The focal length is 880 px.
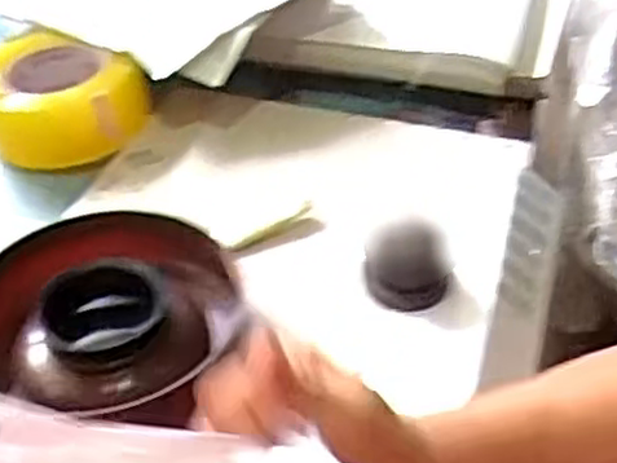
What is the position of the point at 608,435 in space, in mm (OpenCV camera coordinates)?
(131, 89, 373)

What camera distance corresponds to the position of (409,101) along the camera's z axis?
714mm

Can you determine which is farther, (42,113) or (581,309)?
(581,309)

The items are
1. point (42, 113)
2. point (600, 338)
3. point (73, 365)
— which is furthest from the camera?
point (600, 338)

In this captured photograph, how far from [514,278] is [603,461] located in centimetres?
21.1

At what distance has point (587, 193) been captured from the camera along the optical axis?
659 millimetres

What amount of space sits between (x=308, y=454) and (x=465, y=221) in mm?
423

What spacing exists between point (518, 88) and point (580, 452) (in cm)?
38.2

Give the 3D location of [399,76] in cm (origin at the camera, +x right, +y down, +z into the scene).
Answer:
(7.2, -12.3, 70.4)

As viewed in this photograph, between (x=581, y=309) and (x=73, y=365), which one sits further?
(x=581, y=309)

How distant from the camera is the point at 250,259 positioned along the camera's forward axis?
583mm

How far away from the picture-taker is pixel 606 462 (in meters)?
0.374

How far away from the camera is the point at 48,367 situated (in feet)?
1.608

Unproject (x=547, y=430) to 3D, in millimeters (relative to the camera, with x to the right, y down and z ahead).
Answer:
(103, 86, 370)

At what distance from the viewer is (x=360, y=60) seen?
699 millimetres

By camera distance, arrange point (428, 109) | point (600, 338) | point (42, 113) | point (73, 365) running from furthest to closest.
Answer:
point (600, 338) → point (428, 109) → point (42, 113) → point (73, 365)

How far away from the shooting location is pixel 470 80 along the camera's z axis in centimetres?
68.2

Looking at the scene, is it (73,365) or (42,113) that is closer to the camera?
(73,365)

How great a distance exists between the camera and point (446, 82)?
696 millimetres

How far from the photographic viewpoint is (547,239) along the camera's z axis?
2.009 feet

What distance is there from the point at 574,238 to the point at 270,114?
0.253 m

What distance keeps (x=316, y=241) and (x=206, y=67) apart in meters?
0.157

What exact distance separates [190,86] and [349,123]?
0.403 feet
